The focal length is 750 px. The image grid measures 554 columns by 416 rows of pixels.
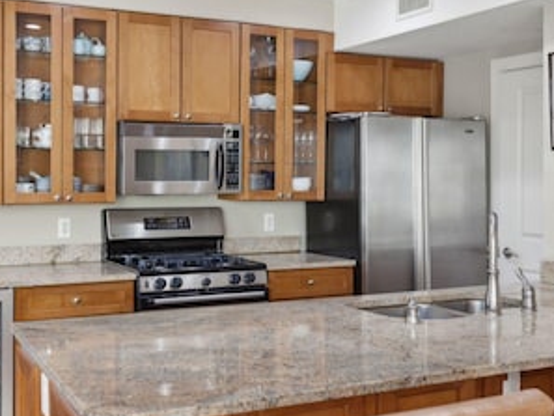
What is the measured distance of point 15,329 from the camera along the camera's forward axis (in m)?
2.36

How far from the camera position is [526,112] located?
4720 millimetres

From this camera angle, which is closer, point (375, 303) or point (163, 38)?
point (375, 303)

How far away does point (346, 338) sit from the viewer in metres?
2.31

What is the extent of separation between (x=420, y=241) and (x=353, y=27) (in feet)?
4.52

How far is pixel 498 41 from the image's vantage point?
4.48 meters

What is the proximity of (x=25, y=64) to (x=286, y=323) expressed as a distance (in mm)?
2305

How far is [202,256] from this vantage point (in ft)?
14.6

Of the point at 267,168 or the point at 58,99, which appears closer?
the point at 58,99

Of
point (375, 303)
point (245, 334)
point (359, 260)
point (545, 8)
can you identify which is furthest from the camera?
point (359, 260)

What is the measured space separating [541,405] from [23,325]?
1.64 metres

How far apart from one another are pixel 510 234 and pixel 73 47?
9.37 ft

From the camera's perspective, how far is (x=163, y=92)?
4.30m

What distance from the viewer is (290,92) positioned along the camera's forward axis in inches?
185

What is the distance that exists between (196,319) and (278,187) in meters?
2.23

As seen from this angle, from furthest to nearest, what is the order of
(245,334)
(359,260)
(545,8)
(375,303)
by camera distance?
1. (359,260)
2. (545,8)
3. (375,303)
4. (245,334)

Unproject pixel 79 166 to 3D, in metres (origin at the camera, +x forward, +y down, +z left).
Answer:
(4.13, -0.23, 1.12)

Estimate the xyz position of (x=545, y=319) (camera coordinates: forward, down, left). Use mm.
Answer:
(2739, 395, -941)

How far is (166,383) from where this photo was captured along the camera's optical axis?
1757mm

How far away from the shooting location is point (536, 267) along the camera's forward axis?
4624 mm

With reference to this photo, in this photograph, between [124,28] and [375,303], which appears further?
[124,28]

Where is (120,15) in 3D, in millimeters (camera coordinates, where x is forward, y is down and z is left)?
(4145, -1079, 883)

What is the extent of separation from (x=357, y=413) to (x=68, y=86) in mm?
2644
